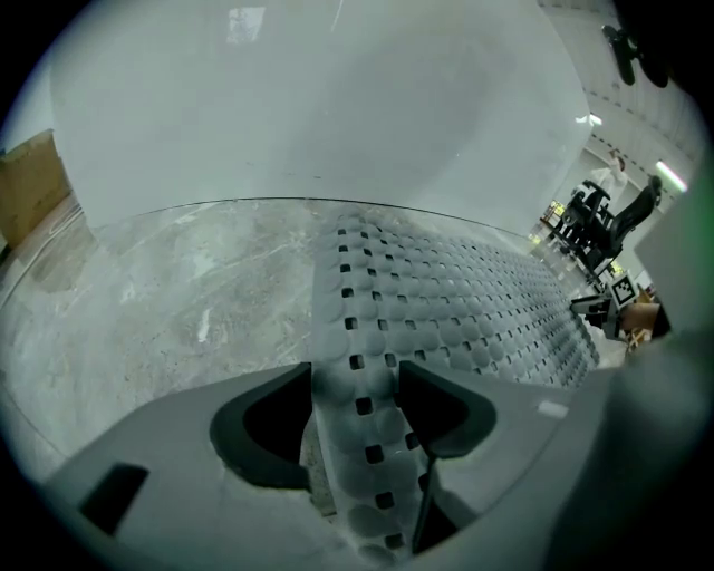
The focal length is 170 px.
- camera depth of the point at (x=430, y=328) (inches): 6
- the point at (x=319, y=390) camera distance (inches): 4
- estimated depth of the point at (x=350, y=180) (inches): 10
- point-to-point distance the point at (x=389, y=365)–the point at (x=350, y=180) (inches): 11
